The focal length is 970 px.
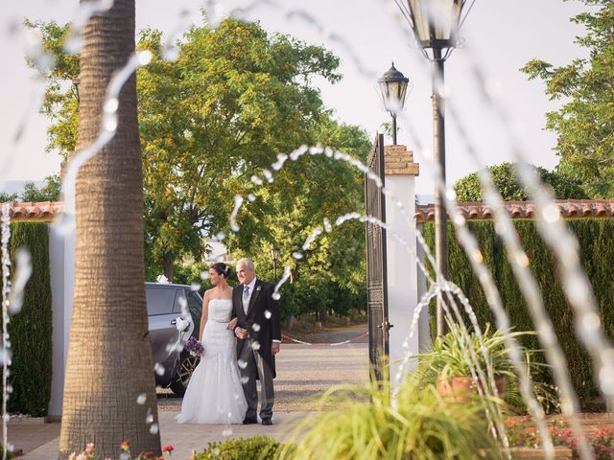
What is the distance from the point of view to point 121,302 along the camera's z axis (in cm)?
704

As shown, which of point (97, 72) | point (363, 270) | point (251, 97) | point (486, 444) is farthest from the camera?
point (363, 270)

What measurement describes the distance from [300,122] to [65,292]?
15.2 meters

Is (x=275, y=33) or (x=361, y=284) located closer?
(x=275, y=33)

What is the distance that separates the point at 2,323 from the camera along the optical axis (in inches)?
478

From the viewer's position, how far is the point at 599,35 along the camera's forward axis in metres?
30.8

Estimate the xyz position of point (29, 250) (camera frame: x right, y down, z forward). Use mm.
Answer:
(-3482, 259, 12203)

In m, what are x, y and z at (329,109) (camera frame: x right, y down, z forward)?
(1.15, -6.16, 49.81)

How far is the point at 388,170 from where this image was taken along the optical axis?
12461 mm

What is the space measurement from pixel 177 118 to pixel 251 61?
279 cm

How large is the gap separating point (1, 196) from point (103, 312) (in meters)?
46.5

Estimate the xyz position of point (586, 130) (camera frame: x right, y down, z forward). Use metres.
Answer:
(8.50, -3.02, 29.59)

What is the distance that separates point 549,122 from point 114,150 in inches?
1091

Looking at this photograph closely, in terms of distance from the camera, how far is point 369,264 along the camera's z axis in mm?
11133

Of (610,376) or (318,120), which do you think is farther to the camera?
(318,120)

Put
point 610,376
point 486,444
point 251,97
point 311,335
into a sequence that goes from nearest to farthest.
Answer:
point 486,444 < point 610,376 < point 251,97 < point 311,335

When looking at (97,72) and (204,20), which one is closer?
(97,72)

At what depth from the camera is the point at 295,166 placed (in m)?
26.9

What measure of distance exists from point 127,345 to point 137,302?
0.32 metres

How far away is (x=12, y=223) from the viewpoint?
12.3 meters

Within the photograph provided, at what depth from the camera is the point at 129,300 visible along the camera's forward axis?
23.2 ft

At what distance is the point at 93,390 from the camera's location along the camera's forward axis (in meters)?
7.07

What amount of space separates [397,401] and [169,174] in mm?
22106
